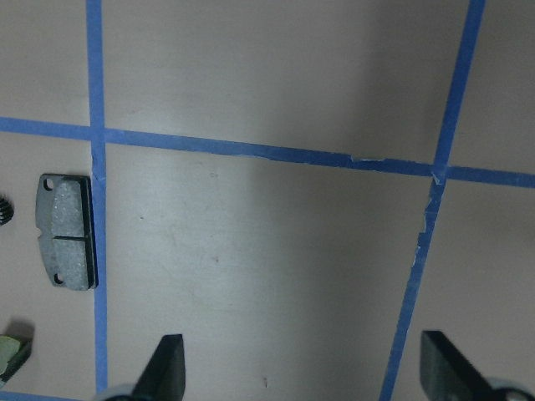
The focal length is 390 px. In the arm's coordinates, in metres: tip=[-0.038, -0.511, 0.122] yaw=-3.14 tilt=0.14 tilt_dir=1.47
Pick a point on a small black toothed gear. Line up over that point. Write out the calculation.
Small black toothed gear: at (6, 209)
Spot straight below the gripper: (289, 234)
Gap right in the image ≈ -0.207 m
Gap up in the image ≈ 0.024 m
Image right, in the arm's axes = (cos(yaw), sin(yaw)) = (cos(-3.14), sin(-3.14)) = (-1.000, -0.002)
Image up, in the arm's axes = (-sin(yaw), cos(yaw)) = (0.002, -1.000)
Move = gap right × image right + gap up × image up = -0.207 × (-1.000, -0.002) + 0.024 × (0.002, -1.000) = (0.207, -0.024) m
New position = tip + move = (-0.038, -0.511) + (0.207, -0.024) = (0.169, -0.535) m
Length of the move = √(0.207² + (-0.024)²) = 0.208 m
Lined up to begin with (within 0.02 m)? 0.208 ≥ 0.02, so no
